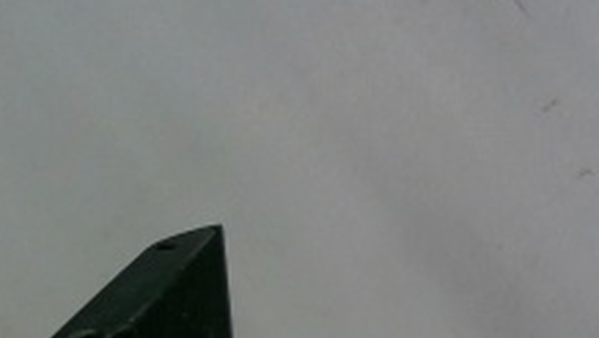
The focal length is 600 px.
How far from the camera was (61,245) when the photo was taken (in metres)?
0.24

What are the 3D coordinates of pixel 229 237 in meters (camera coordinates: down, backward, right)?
(0.026, -0.227, -0.025)

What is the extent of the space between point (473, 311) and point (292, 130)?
0.09 metres

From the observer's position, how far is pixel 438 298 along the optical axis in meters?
0.21

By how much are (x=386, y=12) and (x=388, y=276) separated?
0.10 m

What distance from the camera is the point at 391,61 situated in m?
0.22

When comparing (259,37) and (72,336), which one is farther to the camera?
(259,37)

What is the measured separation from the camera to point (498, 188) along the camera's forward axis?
210 mm

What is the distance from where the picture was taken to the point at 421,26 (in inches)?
8.59

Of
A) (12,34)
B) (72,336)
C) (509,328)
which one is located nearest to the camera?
(72,336)

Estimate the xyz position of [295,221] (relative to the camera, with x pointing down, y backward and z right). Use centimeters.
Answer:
(2.0, -22.3, -0.1)

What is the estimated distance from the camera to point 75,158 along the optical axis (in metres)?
0.24

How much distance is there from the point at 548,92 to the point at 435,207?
0.06m

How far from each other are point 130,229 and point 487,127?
13.8cm

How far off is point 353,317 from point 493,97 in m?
0.10

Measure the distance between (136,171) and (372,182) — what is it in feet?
0.29

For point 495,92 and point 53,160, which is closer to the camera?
point 495,92

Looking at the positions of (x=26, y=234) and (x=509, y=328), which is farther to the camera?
(x=26, y=234)

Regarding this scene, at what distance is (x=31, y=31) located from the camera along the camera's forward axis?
0.809ft

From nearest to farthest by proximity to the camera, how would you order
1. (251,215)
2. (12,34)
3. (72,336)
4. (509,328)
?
(72,336) → (509,328) → (251,215) → (12,34)

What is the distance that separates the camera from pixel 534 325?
0.20 m

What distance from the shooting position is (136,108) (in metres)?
0.24

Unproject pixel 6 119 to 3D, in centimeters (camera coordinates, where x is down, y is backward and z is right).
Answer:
(-1.8, -24.7, -10.9)
